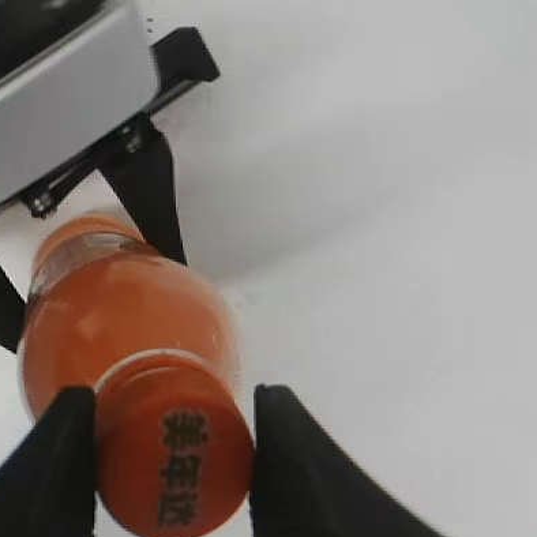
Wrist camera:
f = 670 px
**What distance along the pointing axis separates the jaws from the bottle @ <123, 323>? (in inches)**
1 inch

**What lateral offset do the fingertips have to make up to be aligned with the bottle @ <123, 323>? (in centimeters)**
1 centimeter left

